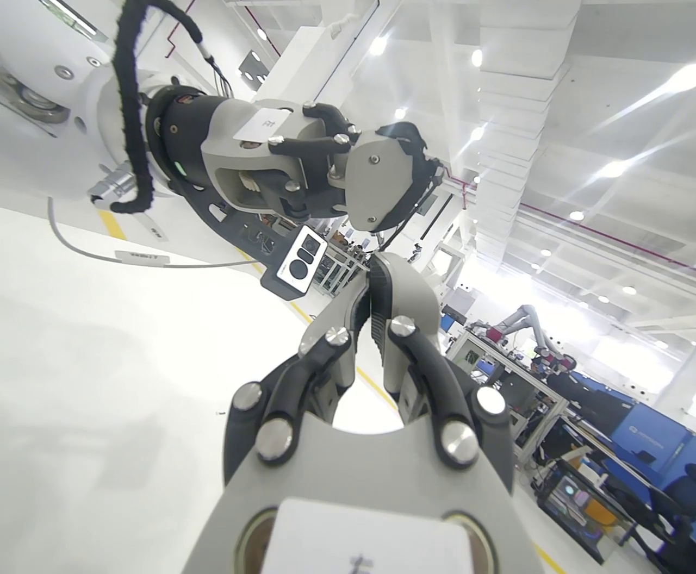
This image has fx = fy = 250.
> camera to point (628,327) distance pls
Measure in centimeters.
Its depth is about 573.8 centimeters.
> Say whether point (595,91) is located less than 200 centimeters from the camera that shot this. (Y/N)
N.
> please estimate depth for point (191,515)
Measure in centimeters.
Roughly 21.2 centimeters from the viewpoint.
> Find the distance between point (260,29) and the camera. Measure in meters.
Maybe 5.848 meters.
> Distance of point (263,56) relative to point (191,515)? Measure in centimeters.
It's about 852.7 centimeters.
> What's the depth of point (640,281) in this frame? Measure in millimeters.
5434 millimeters, roughly.
